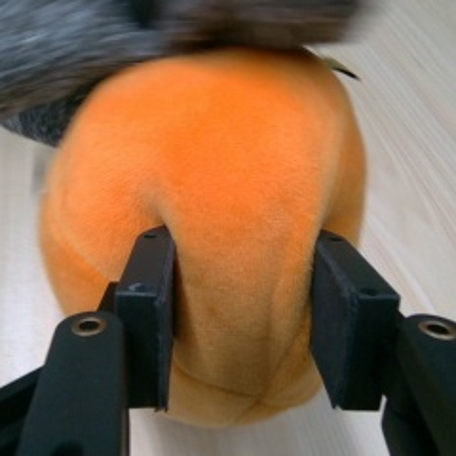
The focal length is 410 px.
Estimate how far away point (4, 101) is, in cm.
13.7
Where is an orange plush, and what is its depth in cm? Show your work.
Pixel: (213, 145)
Edges: (202, 52), (202, 424)
Size in the image = 424 - 52 = 372 px
Real size: about 9.9 cm
Distance = focal length * real size / size in the image = 410 * 9.9 / 372 = 10.9 cm
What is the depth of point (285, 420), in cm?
17.2
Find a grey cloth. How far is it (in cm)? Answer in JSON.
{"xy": [8, 65], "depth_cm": 13.0}
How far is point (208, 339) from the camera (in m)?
0.09
